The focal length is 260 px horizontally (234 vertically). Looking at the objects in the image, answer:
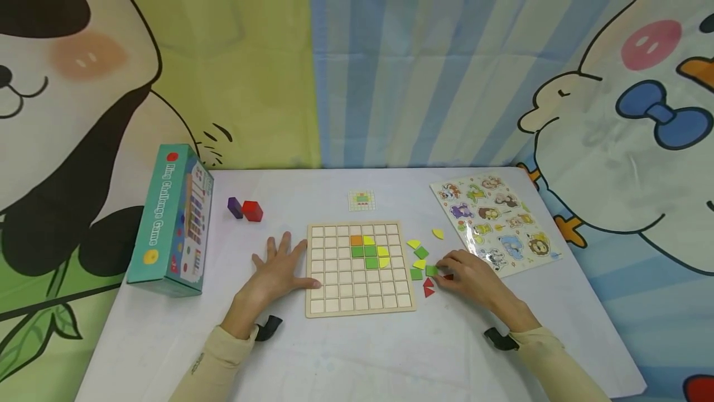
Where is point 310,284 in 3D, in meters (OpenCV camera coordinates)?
(-0.099, 0.182, 0.520)

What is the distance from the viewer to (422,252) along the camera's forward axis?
599mm

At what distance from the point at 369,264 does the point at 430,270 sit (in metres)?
0.14

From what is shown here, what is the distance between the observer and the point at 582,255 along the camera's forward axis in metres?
0.64

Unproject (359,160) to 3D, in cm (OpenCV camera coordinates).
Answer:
(0.0, -12.3, 71.3)

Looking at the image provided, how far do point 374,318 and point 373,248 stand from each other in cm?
15.7

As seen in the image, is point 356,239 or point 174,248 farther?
point 356,239

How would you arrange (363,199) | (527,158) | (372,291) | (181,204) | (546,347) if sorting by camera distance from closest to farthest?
(546,347)
(181,204)
(372,291)
(363,199)
(527,158)

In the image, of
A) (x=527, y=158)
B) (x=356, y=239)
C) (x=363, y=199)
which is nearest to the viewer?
(x=356, y=239)

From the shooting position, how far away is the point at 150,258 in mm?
403

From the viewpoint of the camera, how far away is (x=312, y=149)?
66.1 cm

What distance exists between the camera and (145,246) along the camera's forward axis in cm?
41.3

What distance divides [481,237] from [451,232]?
2.87 inches

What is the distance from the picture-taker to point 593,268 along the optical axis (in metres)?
0.61

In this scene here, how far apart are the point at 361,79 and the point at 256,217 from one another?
402 millimetres

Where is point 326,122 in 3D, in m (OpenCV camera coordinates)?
(-0.074, -0.197, 0.584)

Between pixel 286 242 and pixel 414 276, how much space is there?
11.44 inches

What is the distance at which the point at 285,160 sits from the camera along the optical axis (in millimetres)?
694

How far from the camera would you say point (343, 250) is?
23.00 inches

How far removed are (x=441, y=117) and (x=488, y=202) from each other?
0.930ft

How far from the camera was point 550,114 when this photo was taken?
0.66 m

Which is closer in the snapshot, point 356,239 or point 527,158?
point 356,239
